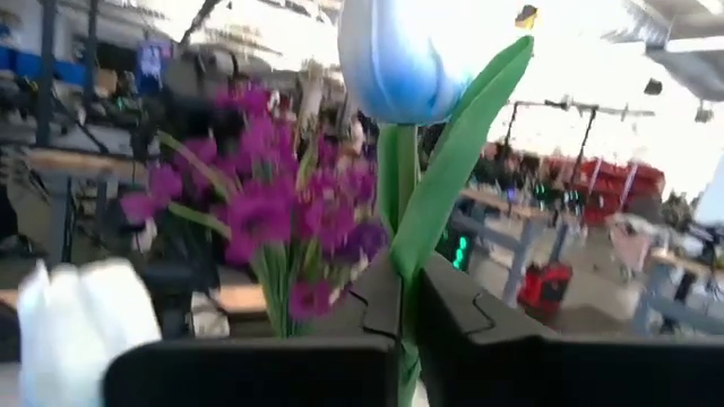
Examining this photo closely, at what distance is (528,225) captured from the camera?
333.5cm

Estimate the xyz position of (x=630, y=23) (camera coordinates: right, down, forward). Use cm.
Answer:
(264.5, -175.4, 355.2)

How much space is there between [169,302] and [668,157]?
463.0cm

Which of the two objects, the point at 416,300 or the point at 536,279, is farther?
the point at 536,279

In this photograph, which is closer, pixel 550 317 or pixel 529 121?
pixel 550 317

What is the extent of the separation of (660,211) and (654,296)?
1.420 m

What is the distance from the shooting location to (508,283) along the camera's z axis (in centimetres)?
347.1

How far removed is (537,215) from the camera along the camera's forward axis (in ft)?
10.737

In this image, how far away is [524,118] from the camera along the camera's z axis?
415.8cm

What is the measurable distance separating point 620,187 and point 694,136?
0.794 m

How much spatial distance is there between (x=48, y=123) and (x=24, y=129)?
14.9 cm

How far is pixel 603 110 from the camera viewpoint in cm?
385.7

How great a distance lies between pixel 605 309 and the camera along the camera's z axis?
349.6 cm

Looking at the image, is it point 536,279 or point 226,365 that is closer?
point 226,365

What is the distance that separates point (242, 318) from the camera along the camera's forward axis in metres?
0.648

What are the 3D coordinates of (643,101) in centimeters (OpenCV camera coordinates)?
(293.7, -105.1, 377.0)

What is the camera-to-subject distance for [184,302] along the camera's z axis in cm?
53.8
